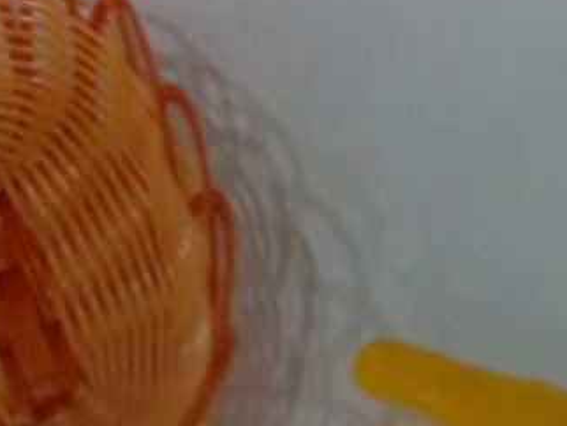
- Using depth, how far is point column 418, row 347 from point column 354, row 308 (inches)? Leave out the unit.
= 0.9
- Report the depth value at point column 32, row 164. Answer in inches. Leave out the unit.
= 11.5
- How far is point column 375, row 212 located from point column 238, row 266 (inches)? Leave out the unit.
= 1.4
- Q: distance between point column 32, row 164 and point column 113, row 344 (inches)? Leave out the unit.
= 2.5
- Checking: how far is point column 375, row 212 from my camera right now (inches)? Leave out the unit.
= 10.3
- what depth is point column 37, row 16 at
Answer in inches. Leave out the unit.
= 11.5
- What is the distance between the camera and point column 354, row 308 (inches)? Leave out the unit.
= 9.7
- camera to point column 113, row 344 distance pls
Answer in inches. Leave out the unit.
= 10.1
